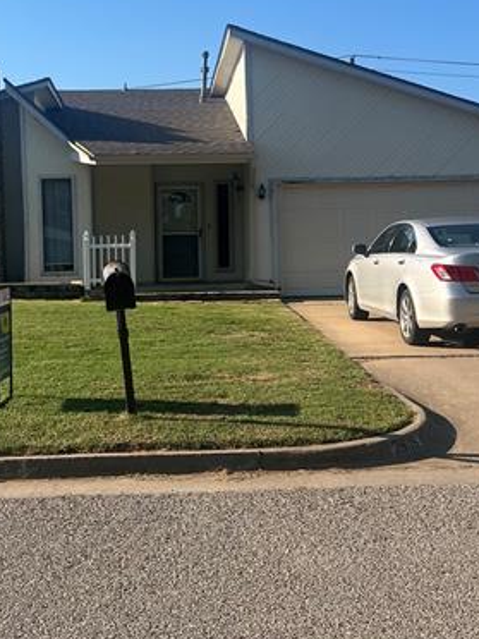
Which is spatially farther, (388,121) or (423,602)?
(388,121)

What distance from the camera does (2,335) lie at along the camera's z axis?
693 centimetres

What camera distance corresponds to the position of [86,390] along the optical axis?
7.47 meters

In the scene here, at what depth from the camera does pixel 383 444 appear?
605cm

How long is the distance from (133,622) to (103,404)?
346cm

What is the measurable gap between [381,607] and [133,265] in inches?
455

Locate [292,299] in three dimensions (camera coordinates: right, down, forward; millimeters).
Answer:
(944, -370, 15660)

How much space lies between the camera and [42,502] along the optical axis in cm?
512

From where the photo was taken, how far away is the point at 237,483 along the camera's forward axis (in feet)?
18.2

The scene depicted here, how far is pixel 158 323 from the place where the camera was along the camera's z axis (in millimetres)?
11386

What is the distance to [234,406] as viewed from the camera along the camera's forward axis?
22.8 ft

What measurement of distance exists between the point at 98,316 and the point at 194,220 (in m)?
6.12

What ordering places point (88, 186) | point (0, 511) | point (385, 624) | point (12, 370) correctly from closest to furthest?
point (385, 624)
point (0, 511)
point (12, 370)
point (88, 186)

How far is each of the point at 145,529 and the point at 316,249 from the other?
12015 mm

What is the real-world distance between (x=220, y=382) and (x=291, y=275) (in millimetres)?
8563

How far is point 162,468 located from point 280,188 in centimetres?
1102

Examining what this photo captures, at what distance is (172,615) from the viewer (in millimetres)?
3707

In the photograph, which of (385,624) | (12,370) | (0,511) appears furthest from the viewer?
(12,370)

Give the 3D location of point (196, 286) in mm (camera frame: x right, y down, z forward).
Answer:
(-844, -667, 16949)

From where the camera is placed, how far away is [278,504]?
511 cm

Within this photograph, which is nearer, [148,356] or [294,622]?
[294,622]

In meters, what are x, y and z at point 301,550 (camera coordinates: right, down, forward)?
(0.30, 1.13, 4.40)

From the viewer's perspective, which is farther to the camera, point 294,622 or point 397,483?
point 397,483
